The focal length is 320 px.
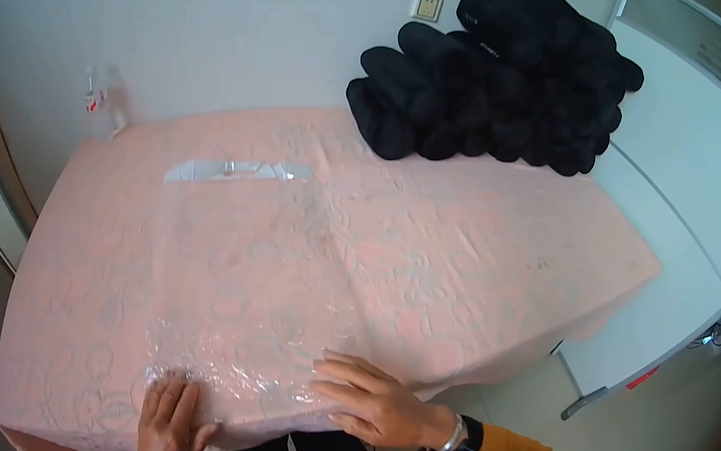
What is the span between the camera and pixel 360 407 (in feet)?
0.94

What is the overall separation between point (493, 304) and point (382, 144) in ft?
1.36

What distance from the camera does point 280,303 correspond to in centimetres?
41.8

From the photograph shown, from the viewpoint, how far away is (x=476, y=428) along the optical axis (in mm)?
297

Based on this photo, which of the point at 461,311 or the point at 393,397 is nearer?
the point at 393,397

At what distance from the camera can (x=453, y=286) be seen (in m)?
0.50

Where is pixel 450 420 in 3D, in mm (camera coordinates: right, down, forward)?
(104, 222, 304)

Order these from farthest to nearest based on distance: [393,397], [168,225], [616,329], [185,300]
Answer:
[616,329], [168,225], [185,300], [393,397]

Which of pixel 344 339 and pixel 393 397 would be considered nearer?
pixel 393 397

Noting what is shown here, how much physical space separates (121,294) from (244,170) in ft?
1.08

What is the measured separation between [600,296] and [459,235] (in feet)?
1.35

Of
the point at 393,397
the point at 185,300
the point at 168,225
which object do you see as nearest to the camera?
the point at 393,397

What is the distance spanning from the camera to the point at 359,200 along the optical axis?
610mm

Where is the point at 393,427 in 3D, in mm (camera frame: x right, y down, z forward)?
(34, 206, 275)

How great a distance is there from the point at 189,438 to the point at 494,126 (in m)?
0.89

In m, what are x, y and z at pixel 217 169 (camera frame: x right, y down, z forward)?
(-0.277, -0.114, 0.568)

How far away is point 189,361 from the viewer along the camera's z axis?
0.33 meters

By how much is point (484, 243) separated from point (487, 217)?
8.2 cm

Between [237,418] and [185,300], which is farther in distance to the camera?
[185,300]

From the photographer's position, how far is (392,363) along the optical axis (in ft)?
1.27

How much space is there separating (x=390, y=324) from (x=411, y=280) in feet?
0.30

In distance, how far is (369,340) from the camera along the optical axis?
40.8 cm

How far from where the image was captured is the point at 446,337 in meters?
0.43
